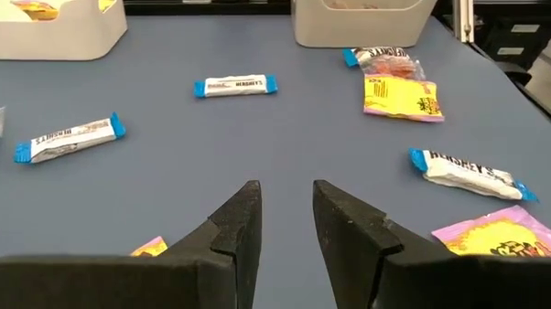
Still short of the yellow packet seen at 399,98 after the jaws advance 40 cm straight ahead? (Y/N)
N
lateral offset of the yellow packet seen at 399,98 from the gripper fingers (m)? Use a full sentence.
Compared with the fingertips, the yellow packet seen at 399,98 sits off to the side by 0.138 m to the right.
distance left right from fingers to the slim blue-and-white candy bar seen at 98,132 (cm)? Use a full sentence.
The lateral move that lines the hand up with the slim blue-and-white candy bar seen at 98,132 is 16.6 cm to the left.
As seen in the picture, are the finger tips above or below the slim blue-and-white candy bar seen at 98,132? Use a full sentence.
In the picture, the finger tips are below the slim blue-and-white candy bar seen at 98,132.
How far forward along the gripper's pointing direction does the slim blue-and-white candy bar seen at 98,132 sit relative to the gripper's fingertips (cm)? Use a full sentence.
Measured along the approach axis, the fingertips are short of the slim blue-and-white candy bar seen at 98,132 by 17.3 cm.
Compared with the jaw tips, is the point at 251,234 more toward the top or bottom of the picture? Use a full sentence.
The point at 251,234 is nearer the bottom of the picture than the jaw tips.
